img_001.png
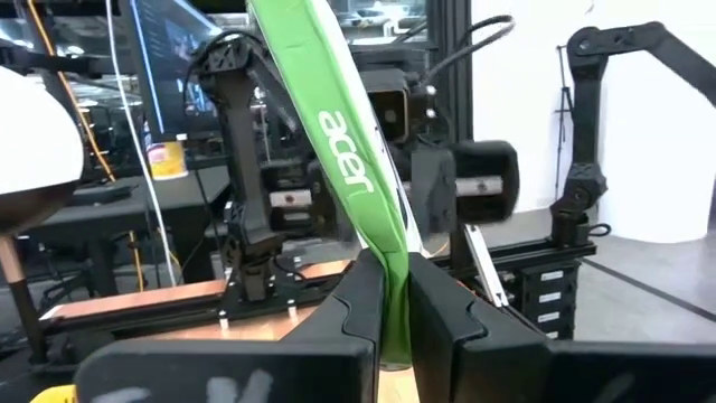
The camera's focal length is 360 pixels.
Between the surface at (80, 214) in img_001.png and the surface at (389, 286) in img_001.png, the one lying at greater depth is the surface at (80, 214) in img_001.png.
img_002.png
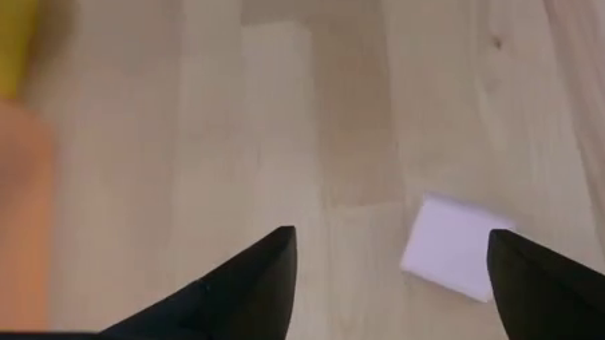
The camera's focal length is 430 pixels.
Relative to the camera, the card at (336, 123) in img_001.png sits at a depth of 0.3 feet.
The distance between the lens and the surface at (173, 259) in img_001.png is 2.9 feet.
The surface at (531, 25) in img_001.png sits 10.2 feet from the camera.
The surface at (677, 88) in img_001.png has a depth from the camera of 8.3 feet.
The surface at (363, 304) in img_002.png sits 0.7 feet from the camera.
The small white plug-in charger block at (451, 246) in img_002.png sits 0.6 feet from the camera.
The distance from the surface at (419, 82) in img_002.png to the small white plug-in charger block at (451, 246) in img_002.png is 0.3 feet.
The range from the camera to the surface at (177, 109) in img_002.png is 1.0 feet.
